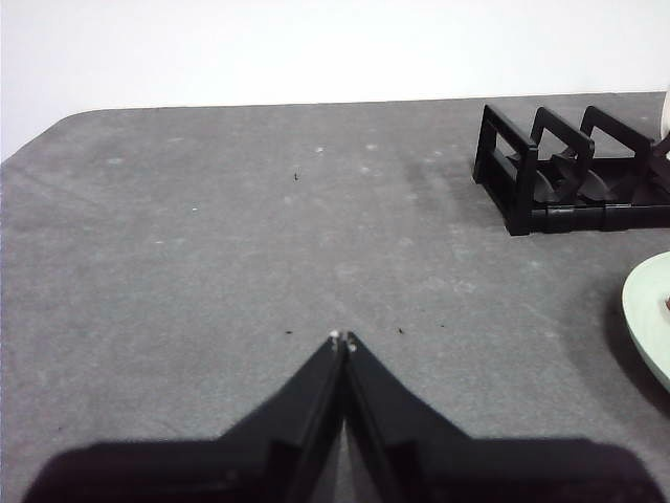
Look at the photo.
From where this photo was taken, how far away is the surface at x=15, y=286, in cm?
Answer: 36.0
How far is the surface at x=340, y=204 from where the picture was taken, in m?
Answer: 0.466
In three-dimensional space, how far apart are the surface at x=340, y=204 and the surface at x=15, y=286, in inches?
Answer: 10.9
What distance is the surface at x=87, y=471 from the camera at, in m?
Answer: 0.053
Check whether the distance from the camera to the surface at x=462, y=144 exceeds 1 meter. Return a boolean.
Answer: false
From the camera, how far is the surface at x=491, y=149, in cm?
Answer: 46.7
